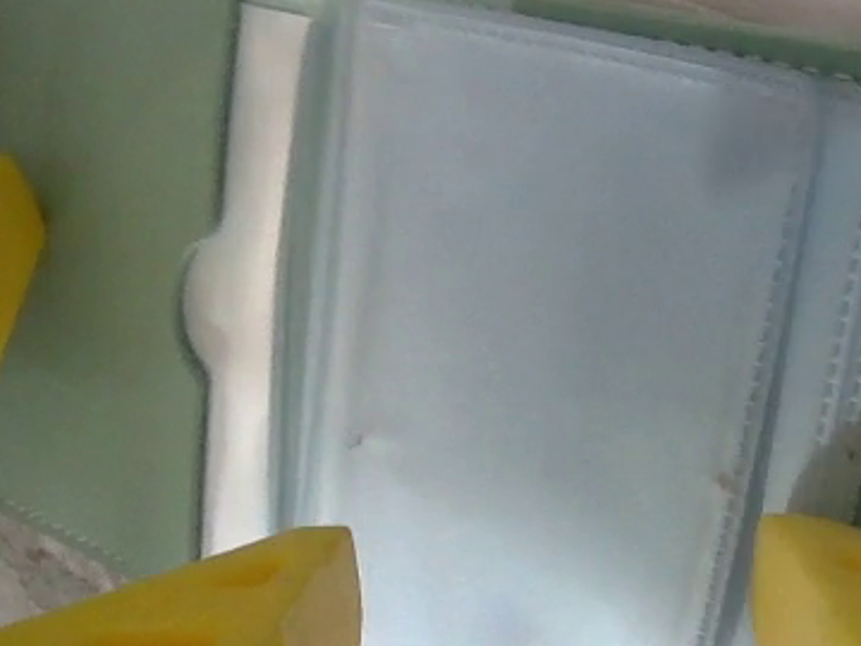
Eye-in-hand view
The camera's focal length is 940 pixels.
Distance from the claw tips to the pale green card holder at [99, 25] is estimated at 11 centimetres.
